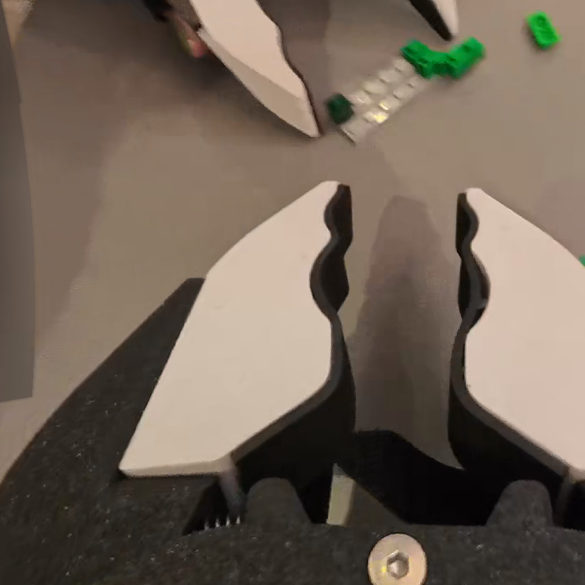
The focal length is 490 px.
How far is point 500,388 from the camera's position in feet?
0.229

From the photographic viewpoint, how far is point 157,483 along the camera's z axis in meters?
0.070

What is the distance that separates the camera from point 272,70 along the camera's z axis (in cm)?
17.9

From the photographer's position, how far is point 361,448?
6.58 inches

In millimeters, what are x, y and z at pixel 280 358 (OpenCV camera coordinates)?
(-1, 10, 81)

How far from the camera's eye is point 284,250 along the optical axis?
0.103 meters

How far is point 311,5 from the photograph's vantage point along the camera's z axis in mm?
221

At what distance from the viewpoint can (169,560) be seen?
0.189 ft

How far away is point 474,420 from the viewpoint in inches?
2.69

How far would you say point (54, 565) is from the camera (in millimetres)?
64
